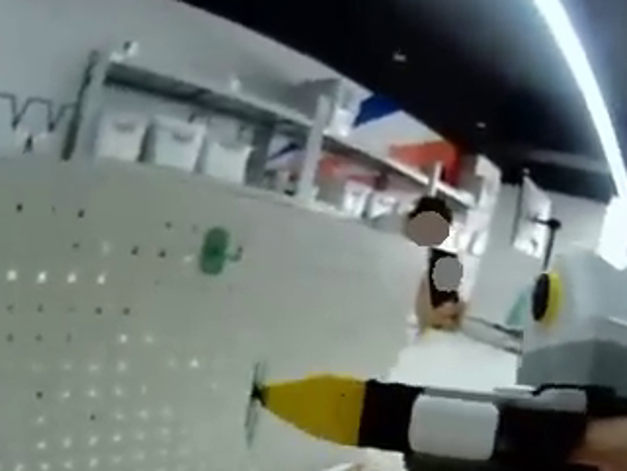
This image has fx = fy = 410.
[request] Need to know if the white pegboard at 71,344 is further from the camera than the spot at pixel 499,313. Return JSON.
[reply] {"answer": false}
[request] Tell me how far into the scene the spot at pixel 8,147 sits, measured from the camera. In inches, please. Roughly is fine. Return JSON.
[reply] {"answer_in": 81}
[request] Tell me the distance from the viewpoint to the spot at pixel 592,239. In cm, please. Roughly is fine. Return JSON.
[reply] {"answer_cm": 470}
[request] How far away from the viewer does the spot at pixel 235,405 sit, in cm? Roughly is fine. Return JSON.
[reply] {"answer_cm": 42}
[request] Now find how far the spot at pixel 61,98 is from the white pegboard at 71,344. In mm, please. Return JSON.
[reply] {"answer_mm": 2580}
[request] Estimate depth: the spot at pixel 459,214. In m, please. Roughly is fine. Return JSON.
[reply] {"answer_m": 4.71}
